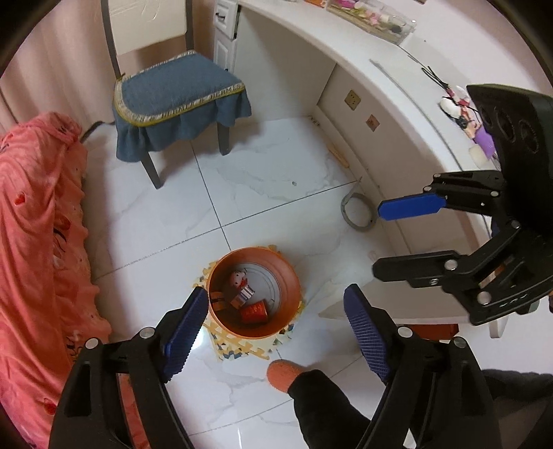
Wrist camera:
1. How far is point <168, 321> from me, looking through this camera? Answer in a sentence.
Looking through the camera, point <168, 321> is about 8.4 cm away.
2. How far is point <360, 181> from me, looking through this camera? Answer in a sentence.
Looking through the camera, point <360, 181> is about 105.4 cm away.
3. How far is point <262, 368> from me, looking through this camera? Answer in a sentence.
Looking through the camera, point <262, 368> is about 70.8 cm away.
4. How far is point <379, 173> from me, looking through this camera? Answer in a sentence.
Looking through the camera, point <379, 173> is about 93.1 cm away.
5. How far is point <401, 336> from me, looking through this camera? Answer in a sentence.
Looking through the camera, point <401, 336> is about 7.2 cm away.
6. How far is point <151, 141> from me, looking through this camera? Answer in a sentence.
Looking through the camera, point <151, 141> is about 56.6 cm away.
